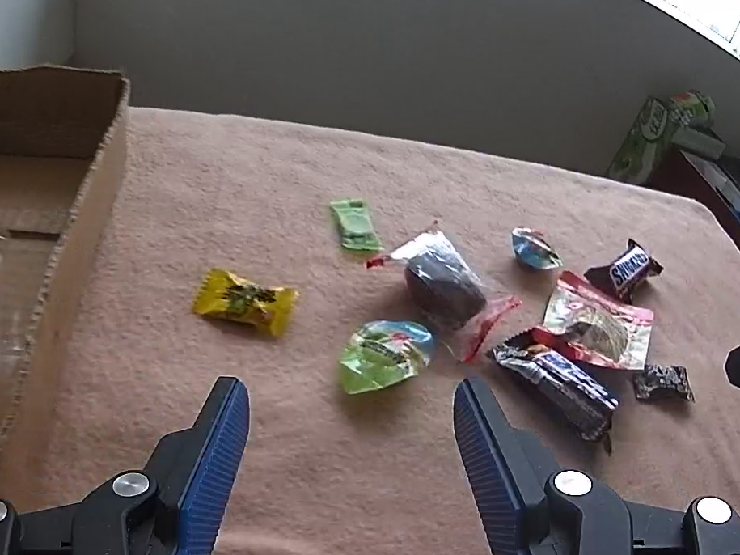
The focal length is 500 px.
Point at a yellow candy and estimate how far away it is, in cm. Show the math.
Location: (228, 296)
Endpoints: (200, 288), (290, 314)
Span in pixels = √((290 − 200)² + (314 − 288)²) = 94 px
True span ≈ 4.8 cm
Depth = focal length × true span ÷ span in pixels = 500 × 4.8 ÷ 94 = 25.5 cm
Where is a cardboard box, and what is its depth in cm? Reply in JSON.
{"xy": [44, 132], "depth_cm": 27.7}
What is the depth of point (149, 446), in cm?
17.9
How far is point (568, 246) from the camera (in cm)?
36.4
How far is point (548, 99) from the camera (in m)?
0.880
